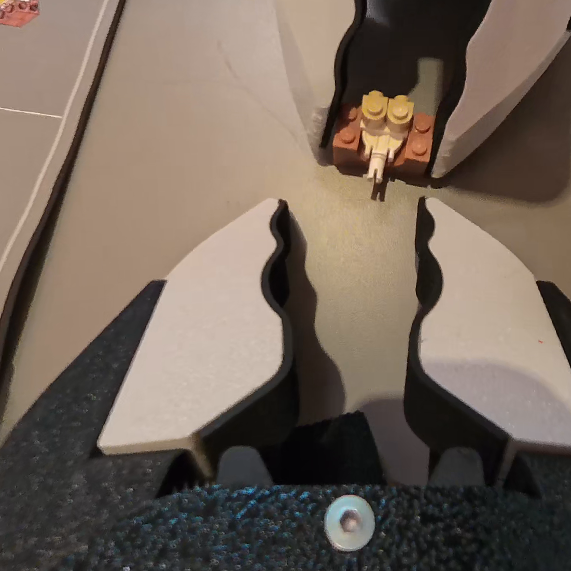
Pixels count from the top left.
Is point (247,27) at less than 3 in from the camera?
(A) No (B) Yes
A
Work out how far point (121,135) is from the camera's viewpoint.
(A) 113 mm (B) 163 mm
B
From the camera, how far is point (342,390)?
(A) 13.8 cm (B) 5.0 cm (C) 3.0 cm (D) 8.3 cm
A
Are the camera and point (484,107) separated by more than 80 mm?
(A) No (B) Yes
B
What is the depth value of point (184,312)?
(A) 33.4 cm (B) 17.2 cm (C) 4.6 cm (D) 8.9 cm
D
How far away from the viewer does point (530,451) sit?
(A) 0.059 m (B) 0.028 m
A
